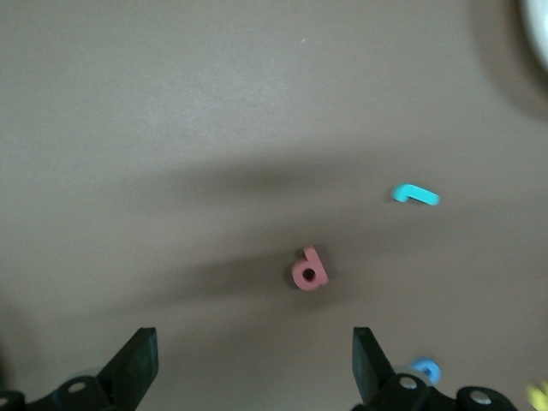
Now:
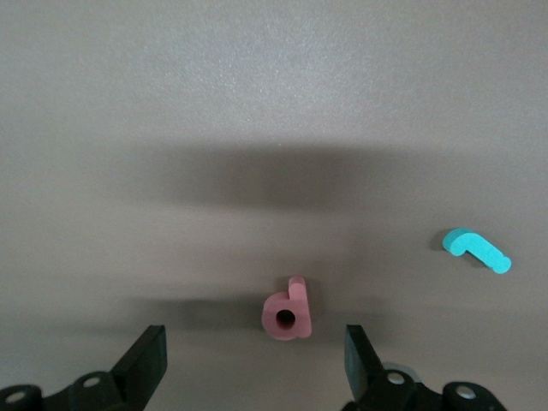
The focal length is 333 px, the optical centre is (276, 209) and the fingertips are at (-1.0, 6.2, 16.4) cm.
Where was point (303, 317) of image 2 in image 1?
[320, 271]
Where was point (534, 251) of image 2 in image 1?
[450, 185]
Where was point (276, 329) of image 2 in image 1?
[304, 282]
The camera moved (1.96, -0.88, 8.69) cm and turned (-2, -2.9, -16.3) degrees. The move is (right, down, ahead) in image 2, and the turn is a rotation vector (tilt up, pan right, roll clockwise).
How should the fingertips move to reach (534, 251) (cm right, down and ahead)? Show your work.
Match in image 1: (450, 185)
Lens distortion: small
Without the rotation = (450, 185) rotated by (2, 2.9, 16.3) degrees = (473, 226)
Parallax in x = 473 - 534 = -61 px
Pixels from centre = 473 - 276 = 197 px
Depth = (focal length * move right - pixels from centre * move ahead) / parallax = (333 * 1.96 - 197 * 8.69) / (-61) = (652.68 - 1711.93) / (-61) = -1059.25 / (-61) = 17.4 cm
Right of the camera: about 13.7 cm
Down from the camera: about 2.2 cm
From the fingertips = (right, down, depth) - fingertips = (13.7, 2.2, 17.4) - (-1.0, 6.2, 16.4) = (14.7, -4.0, 1.0) cm
Between the fingers? no
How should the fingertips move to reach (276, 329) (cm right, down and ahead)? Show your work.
Match in image 1: (304, 282)
Lens distortion: small
Without the rotation = (304, 282) rotated by (2, 2.9, 16.3) degrees = (301, 278)
Parallax in y = 278 - 329 = -51 px
Pixels from centre = 278 - 209 = 69 px
Depth = (focal length * move down - pixels from centre * move ahead) / parallax = (333 * (-0.88) - 69 * 8.69) / (-51) = (-293.04 - 599.61) / (-51) = -892.65 / (-51) = 17.5 cm
Right of the camera = (x - centre x) * depth / focal length = (276 - 276) * 17.5 / 333 = 0.0 cm
Down from the camera = (y - centre y) * depth / focal length = (329 - 209) * 17.5 / 333 = 6.3 cm
From the fingertips = (right, down, depth) - fingertips = (0.0, 6.3, 17.5) - (-1.0, 6.2, 16.4) = (1.0, 0.1, 1.1) cm
Between the fingers? maybe
